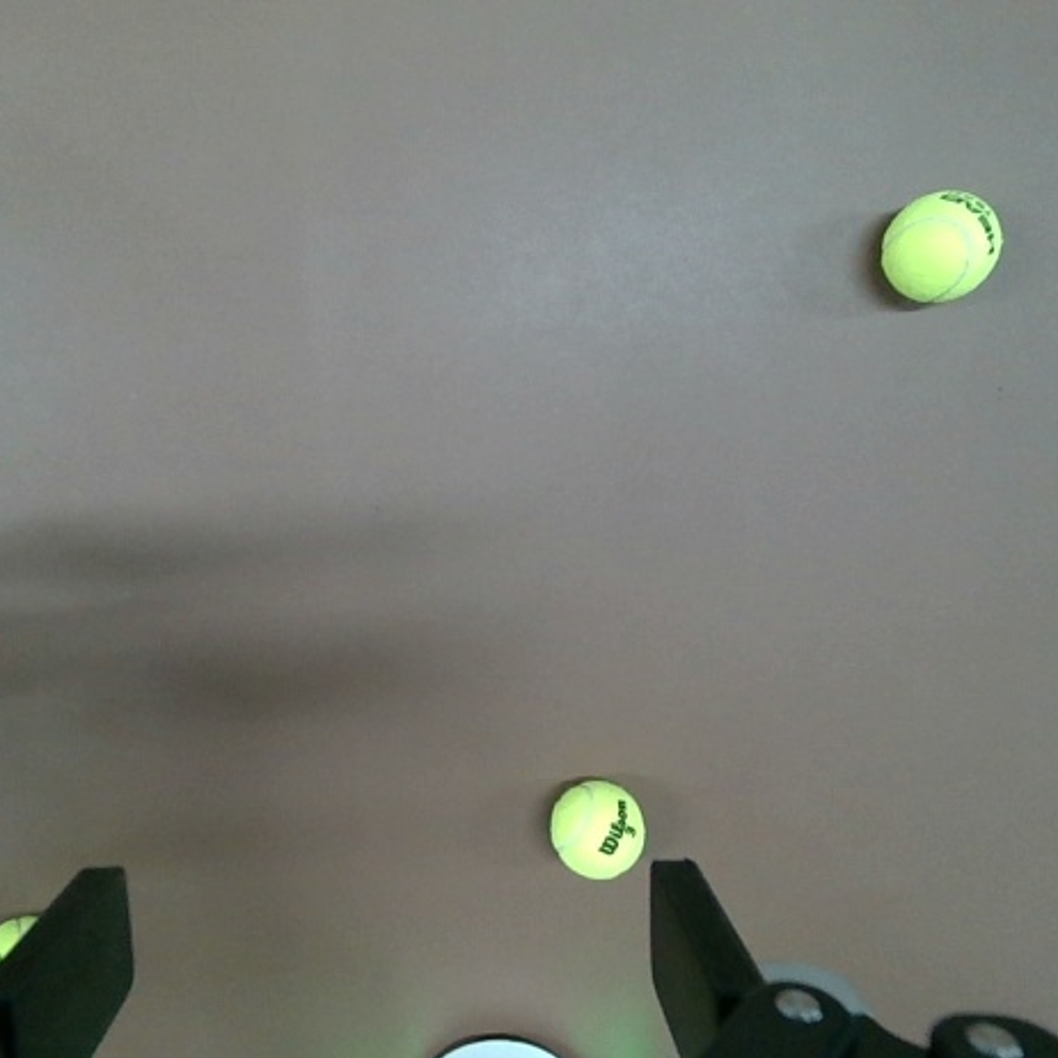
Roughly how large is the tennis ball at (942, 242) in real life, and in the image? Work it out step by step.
Real size ≈ 6.6 cm
Opposite edges: (942, 191), (942, 301)
Size in the image = 301 − 191 = 110 px
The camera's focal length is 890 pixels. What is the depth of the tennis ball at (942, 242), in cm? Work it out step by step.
Depth = focal length × real size ÷ size in the image = 890 × 6.6 ÷ 110 = 53.4 cm
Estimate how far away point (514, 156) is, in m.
0.58
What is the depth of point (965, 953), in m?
0.69
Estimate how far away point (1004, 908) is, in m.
0.68
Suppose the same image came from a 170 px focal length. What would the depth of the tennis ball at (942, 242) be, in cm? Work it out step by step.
Depth = focal length × real size ÷ size in the image = 170 × 6.6 ÷ 110 = 10.2 cm
